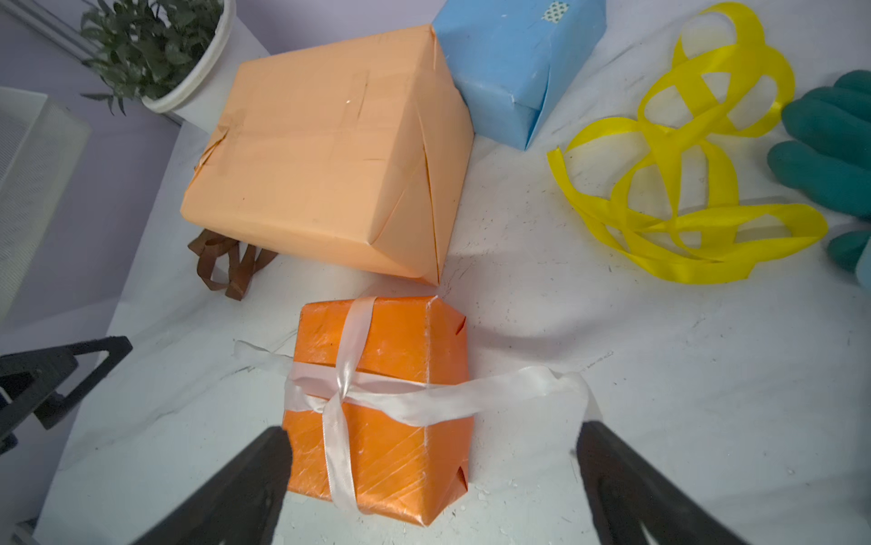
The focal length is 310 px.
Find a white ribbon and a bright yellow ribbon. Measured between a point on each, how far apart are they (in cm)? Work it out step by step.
White ribbon: pixel (319, 387), depth ≈ 23.4 cm
Bright yellow ribbon: pixel (724, 260), depth ≈ 21.1 cm
Gap across the image ≈ 30.3 cm
Depth gap = 23.4 - 21.1 = 2.3 cm
Straight-line distance = √(gap across the image² + depth gap²) = √(30.3² + 2.3²) = 30.4 cm
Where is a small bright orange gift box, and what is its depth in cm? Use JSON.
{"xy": [409, 464], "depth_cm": 19.3}
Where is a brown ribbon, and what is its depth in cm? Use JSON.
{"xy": [210, 245], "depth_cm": 44.8}
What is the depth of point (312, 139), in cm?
24.4
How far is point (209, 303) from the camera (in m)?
0.45
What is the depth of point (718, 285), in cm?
22.4
